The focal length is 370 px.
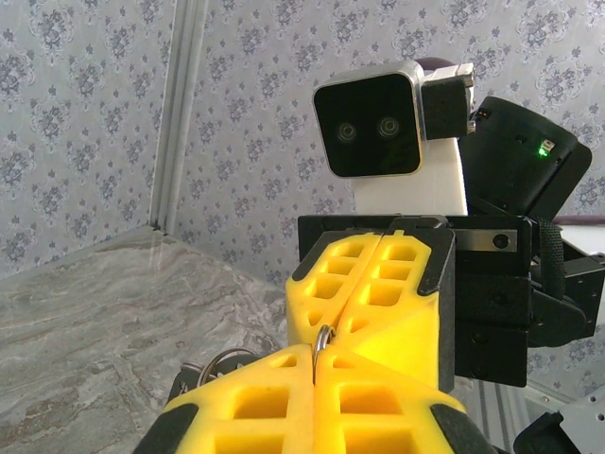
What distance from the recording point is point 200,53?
740mm

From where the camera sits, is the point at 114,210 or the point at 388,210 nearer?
the point at 388,210

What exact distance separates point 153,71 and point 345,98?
0.687 meters

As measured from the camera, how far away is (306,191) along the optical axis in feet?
2.452

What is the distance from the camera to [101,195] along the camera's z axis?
70.1cm

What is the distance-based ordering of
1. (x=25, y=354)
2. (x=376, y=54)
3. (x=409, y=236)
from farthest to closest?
1. (x=376, y=54)
2. (x=25, y=354)
3. (x=409, y=236)

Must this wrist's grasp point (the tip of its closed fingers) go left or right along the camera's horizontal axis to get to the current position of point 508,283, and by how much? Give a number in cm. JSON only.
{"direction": "right", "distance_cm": 7.9}

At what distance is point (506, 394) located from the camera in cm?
63.1

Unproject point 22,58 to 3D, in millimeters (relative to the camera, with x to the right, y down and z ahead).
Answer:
(-380, -226, 490)

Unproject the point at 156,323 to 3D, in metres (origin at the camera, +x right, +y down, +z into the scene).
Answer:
(-0.229, 0.145, 0.561)

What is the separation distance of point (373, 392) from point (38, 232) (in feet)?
2.298

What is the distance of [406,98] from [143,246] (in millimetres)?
704

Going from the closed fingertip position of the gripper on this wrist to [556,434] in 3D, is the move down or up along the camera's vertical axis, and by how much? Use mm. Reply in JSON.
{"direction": "down", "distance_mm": 175}

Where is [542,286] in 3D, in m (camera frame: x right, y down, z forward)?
(0.143, 0.036, 0.223)

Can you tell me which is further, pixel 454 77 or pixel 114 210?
pixel 114 210

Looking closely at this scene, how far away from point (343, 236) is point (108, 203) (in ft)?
2.317

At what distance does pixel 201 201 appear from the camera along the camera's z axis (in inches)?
33.11

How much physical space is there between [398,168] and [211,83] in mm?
692

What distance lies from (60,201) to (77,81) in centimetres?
19.9

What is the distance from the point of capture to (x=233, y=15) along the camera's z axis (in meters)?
0.696

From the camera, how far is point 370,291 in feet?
0.382

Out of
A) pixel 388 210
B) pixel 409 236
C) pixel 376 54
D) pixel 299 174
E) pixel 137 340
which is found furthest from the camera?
pixel 299 174

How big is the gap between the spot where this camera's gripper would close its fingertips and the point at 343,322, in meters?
0.017

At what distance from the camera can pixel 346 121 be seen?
15.3 centimetres

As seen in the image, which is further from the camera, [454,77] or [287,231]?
[287,231]

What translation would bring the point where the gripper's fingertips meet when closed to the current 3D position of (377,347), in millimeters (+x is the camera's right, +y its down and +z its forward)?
(17, -3, 5)

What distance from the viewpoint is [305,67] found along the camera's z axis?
68.0cm
